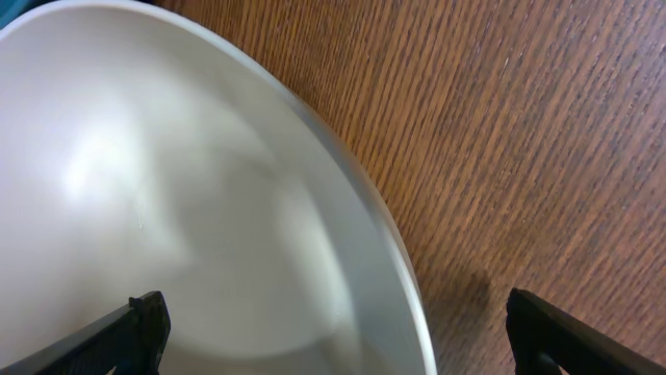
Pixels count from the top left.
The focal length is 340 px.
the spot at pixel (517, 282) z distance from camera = 4.2 inches.
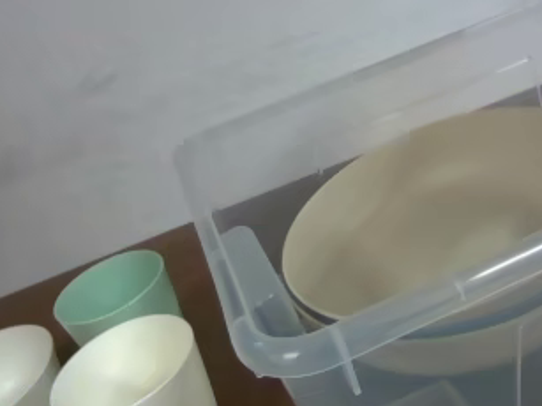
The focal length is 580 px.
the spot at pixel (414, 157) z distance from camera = 16.9 inches.
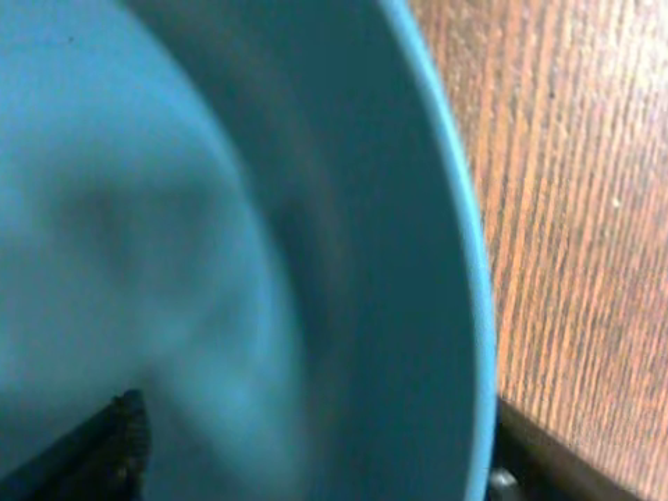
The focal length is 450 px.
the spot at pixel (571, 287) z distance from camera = 3.8 inches.
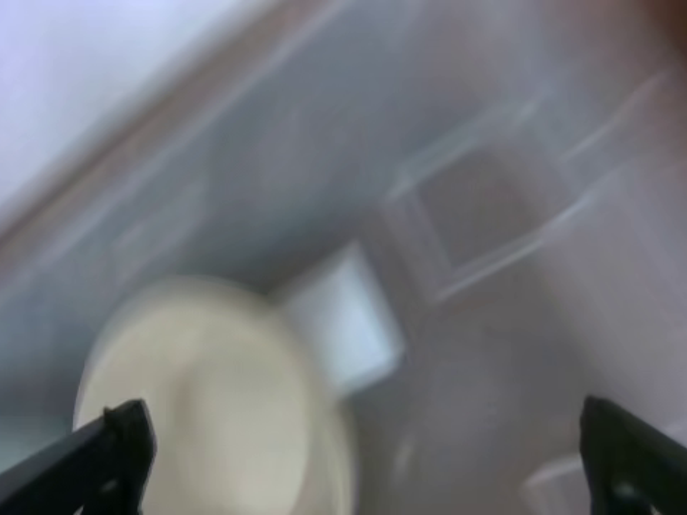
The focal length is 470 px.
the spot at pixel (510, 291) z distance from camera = 9.8 inches.
